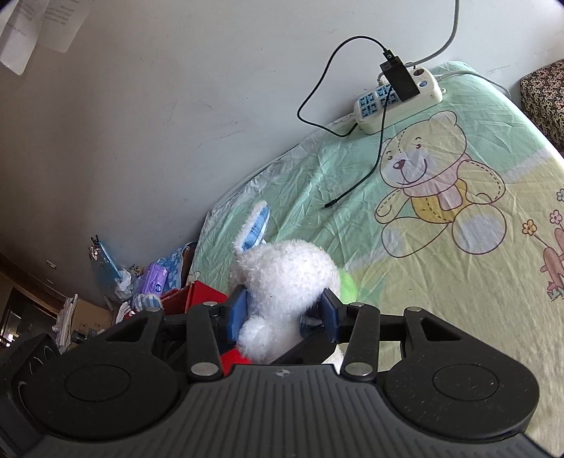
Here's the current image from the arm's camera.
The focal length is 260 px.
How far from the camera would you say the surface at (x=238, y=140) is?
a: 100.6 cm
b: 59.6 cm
b
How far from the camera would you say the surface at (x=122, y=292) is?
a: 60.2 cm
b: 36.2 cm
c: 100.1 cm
c
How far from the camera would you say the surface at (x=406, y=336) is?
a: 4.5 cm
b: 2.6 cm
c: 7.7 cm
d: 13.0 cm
c
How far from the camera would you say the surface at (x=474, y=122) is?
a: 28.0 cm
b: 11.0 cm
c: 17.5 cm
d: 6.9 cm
a
